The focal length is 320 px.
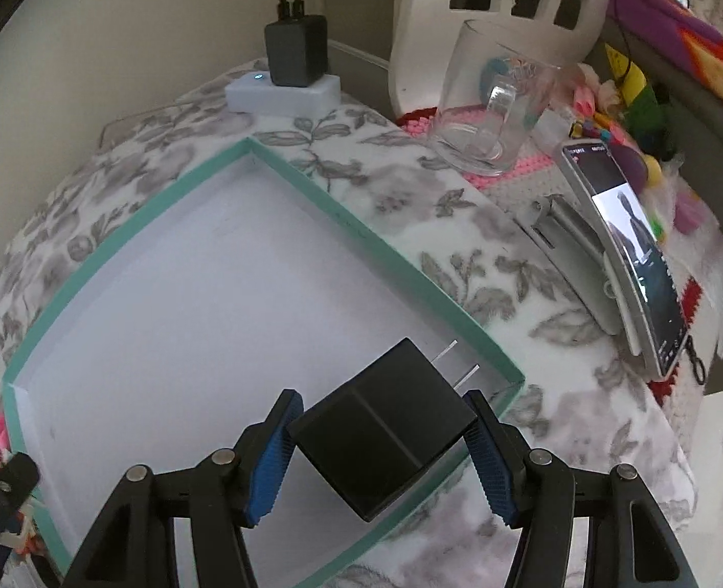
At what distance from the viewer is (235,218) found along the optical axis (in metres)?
0.199

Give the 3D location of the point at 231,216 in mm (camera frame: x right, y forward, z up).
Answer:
(-90, 200, 54)

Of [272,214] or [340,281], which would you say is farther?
[272,214]

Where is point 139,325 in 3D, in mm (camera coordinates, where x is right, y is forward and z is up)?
(-142, 165, -18)

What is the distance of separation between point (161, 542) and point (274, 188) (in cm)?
21.1

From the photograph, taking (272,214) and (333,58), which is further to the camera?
(333,58)

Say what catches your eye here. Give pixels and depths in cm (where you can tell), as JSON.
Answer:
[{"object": "glass mug", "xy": [494, 105]}, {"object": "black adapter", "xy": [295, 54], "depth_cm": 20.6}, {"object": "black plug-in charger", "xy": [385, 430], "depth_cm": 8.8}, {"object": "stand", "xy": [579, 268], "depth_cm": 17.9}]

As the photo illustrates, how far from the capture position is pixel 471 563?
104 millimetres

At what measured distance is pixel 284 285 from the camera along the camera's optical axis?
174 millimetres

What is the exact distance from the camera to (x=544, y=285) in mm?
173

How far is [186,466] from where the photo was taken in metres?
0.128

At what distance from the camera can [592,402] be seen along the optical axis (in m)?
0.138

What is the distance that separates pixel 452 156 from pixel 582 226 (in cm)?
11.7

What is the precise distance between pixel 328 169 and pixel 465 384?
175 mm

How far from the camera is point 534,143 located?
0.878 feet

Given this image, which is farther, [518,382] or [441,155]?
[441,155]

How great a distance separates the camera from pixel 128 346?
0.158m

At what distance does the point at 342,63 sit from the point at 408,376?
44.0 centimetres
